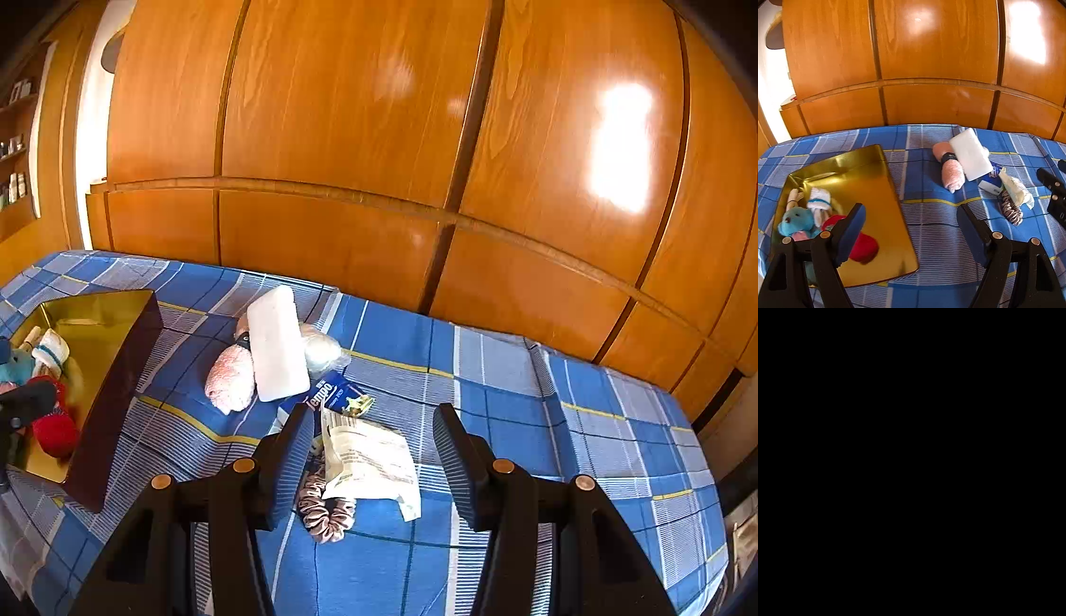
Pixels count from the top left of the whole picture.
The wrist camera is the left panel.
Estimate the camera's range to the pink-striped scrunchie seen at <323, 514>. [inches] Round it. 7 inches.
I want to know how far the crumpled white packet seen at <374, 464> is from the camera. [inches] Round it. 8 inches.
In this picture, how far from the camera is the spot at pixel <300, 268>? [inches] Round it. 18 inches.
how far is it the pink-striped scrunchie seen at <323, 514> to the spot at pixel <254, 117>
[inches] Round it. 19 inches.
Which sits in front relative to the camera, the spot at pixel <384, 154> or the spot at pixel <421, 509>? The spot at pixel <421, 509>.
In this image, which is closer: the spot at pixel <254, 117> or the spot at pixel <472, 325>? The spot at pixel <254, 117>.
Which is closer to where the photo was taken from, the spot at pixel <355, 235> or the spot at pixel <402, 411>? The spot at pixel <402, 411>.
Determine the distance from the spot at pixel <300, 268> to the crumpled white packet seen at <374, 464>. [inches] Round it. 14 inches.
